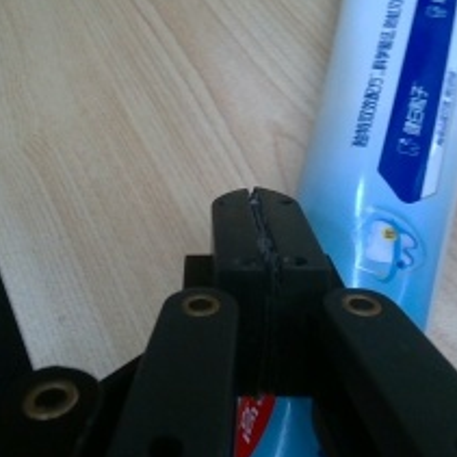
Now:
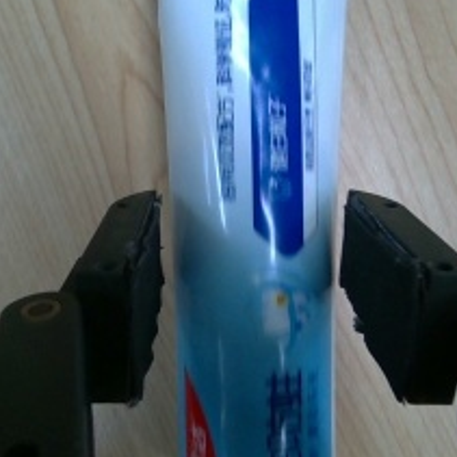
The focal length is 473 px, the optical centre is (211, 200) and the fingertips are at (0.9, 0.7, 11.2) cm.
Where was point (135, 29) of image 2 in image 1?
[280, 102]
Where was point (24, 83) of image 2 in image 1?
[194, 157]
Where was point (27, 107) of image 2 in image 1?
[197, 173]
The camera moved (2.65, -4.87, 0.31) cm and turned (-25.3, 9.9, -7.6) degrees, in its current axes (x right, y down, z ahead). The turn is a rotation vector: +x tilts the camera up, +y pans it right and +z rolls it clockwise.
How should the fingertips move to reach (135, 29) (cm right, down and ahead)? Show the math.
Same point in image 1: (280, 102)
Lens distortion: small
With the camera's turn undone = (280, 102) rotated by (25.3, -9.9, 7.6) degrees = (233, -145)
Disparity in y = -145 − 29 = -174 px
Pixels from centre = -145 − 200 = -345 px
Depth = (focal length × move down − pixels from centre × move ahead) ÷ disparity = (473 × (-4.87) − (-345) × 0.31) ÷ (-174) = (-2303.51 − (-106.95)) ÷ (-174) = -2196.56 ÷ (-174) = 12.6 cm
Right of the camera = (x − centre x) × depth ÷ focal length = (135 − 211) × 12.6 ÷ 473 = -2.0 cm
Down from the camera = (y − centre y) × depth ÷ focal length = (29 − 200) × 12.6 ÷ 473 = -4.6 cm
Offset = (right, down, depth) − fingertips = (-2.0, -4.6, 12.6) − (0.9, 0.7, 11.2) = (-2.9, -5.3, 1.4) cm
Between the fingers? no
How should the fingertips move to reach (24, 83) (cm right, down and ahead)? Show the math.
Same point in image 1: (194, 157)
Lens distortion: small
With the camera's turn undone = (194, 157) rotated by (25.3, -9.9, 7.6) degrees = (123, -91)
Disparity in y = -91 − 83 = -174 px
Pixels from centre = -91 − 200 = -291 px
Depth = (focal length × move down − pixels from centre × move ahead) ÷ disparity = (473 × (-4.87) − (-291) × 0.31) ÷ (-174) = (-2303.51 − (-90.21)) ÷ (-174) = -2213.3 ÷ (-174) = 12.7 cm
Right of the camera = (x − centre x) × depth ÷ focal length = (24 − 211) × 12.7 ÷ 473 = -5.0 cm
Down from the camera = (y − centre y) × depth ÷ focal length = (83 − 200) × 12.7 ÷ 473 = -3.1 cm
Offset = (right, down, depth) − fingertips = (-5.0, -3.1, 12.7) − (0.9, 0.7, 11.2) = (-5.9, -3.8, 1.5) cm
Between the fingers? no
